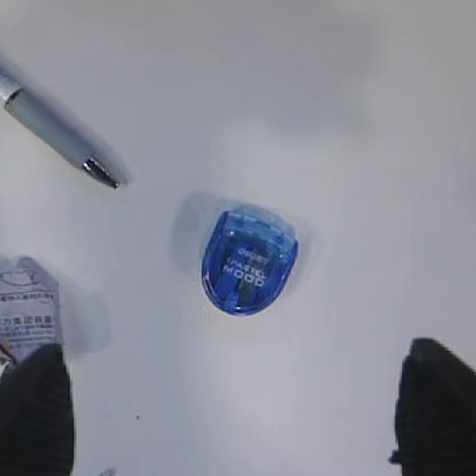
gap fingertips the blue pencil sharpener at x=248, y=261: 146 mm
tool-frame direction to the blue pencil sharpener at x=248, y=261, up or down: down
